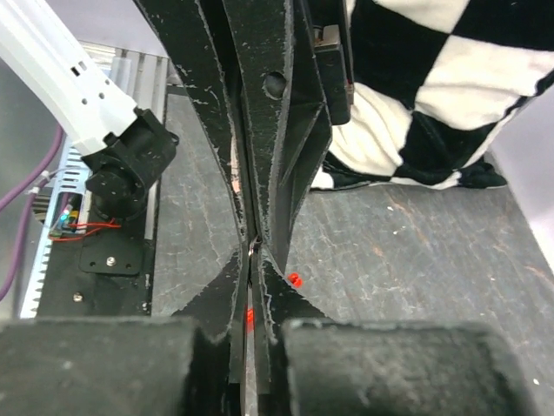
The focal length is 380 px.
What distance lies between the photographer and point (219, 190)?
549mm

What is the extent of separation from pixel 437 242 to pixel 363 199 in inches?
5.72

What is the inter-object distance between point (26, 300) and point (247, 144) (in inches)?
14.95

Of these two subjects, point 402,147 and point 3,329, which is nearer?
point 3,329

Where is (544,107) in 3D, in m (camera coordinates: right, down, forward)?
(0.531, -0.200, 0.776)

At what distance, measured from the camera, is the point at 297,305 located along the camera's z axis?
0.085 meters

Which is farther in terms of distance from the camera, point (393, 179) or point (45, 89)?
point (393, 179)

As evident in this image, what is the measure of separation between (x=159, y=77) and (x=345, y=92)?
54.1 centimetres

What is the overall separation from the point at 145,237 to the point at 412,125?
1.345 ft

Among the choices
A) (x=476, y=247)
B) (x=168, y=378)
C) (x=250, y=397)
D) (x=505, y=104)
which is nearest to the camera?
(x=168, y=378)

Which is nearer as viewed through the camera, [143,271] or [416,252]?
[143,271]

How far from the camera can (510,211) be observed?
75.8 centimetres

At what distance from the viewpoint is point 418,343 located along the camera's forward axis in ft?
0.107

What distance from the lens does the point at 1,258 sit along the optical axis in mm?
397

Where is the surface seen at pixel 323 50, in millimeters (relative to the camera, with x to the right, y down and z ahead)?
(18, -61, 146)

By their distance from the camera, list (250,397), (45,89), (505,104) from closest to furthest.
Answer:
1. (250,397)
2. (45,89)
3. (505,104)

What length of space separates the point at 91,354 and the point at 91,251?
44.9 cm

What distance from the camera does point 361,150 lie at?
1.958 ft

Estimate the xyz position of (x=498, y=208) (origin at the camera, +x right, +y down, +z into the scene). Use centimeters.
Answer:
(42.7, 0.1, 75.0)

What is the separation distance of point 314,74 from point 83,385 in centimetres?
14.2

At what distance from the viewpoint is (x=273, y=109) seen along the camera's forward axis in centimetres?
12.2

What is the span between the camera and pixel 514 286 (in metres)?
0.652

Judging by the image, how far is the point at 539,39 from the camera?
44.4cm
